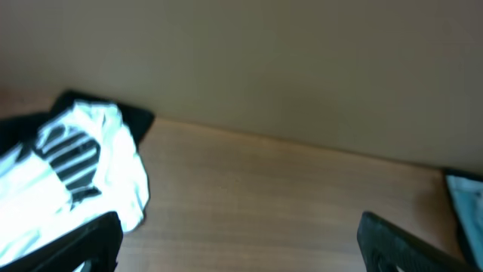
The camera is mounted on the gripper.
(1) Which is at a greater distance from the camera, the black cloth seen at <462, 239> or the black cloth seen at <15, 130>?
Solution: That would be the black cloth seen at <462, 239>.
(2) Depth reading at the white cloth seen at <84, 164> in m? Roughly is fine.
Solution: Looks like 0.44 m.
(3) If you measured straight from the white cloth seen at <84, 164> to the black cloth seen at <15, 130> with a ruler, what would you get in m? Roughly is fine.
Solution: approx 0.15 m
